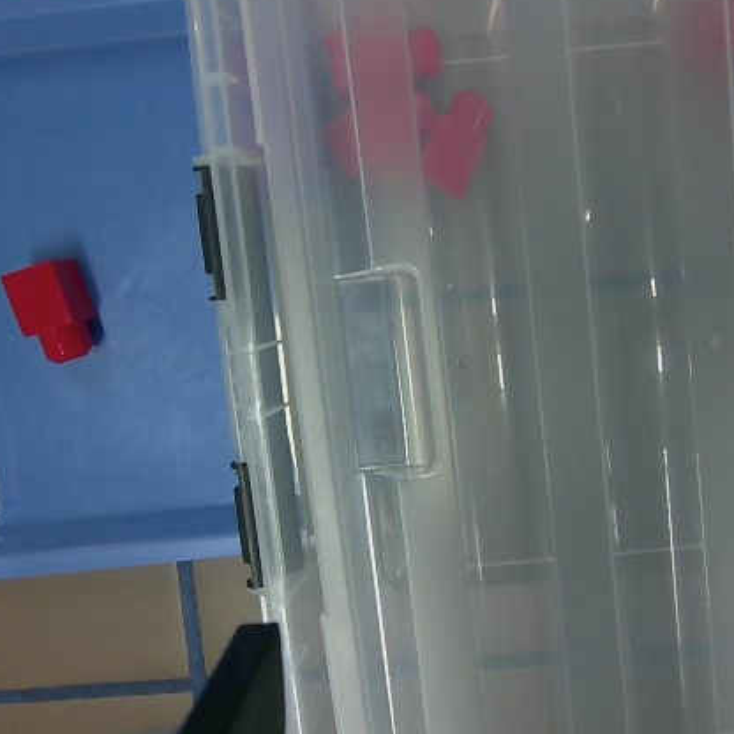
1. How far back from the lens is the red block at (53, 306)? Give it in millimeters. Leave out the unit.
461
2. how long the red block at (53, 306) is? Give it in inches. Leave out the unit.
2.2
